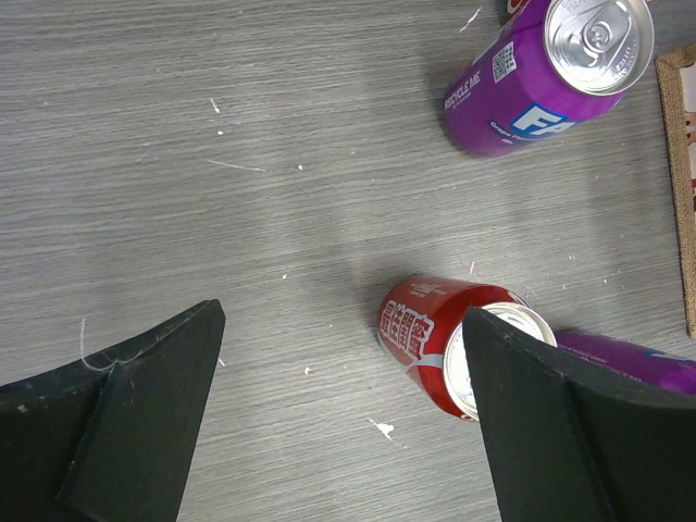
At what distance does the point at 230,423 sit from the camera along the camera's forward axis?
0.922ft

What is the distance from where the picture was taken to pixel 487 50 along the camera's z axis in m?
0.220

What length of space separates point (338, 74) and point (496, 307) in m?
0.190

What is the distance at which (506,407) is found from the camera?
0.109 metres

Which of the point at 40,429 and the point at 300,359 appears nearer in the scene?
the point at 40,429

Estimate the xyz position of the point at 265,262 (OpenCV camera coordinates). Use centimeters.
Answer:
(-5.4, -0.1, 28.0)

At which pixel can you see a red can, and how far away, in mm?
(430, 330), 191 mm

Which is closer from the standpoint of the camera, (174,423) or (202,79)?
(174,423)

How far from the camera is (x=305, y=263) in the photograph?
0.284 metres

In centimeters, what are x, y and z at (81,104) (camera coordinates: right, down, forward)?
(-16.6, -9.9, 26.1)

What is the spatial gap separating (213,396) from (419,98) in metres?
0.244

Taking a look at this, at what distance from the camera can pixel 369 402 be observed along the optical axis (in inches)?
11.56

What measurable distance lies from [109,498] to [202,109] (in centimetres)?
24.4

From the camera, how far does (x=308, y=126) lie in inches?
11.06

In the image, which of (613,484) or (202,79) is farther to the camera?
(202,79)

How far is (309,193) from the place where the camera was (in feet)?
0.927

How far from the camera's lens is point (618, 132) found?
1.027 feet

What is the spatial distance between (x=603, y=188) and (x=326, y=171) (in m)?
0.206
